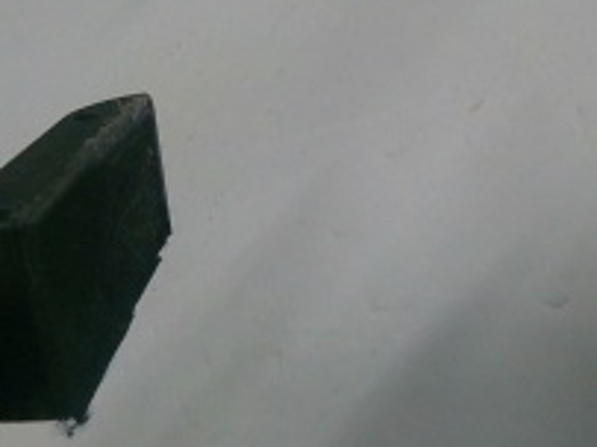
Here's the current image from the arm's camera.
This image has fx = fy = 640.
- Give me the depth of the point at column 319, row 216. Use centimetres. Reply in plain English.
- 15.4cm from the camera.
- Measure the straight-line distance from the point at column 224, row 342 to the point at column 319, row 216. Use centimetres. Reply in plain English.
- My estimate is 3.6cm.
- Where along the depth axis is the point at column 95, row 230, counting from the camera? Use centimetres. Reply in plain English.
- Its depth is about 8.6cm.
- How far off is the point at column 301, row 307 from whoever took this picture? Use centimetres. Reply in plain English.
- I'd estimate 14.2cm.
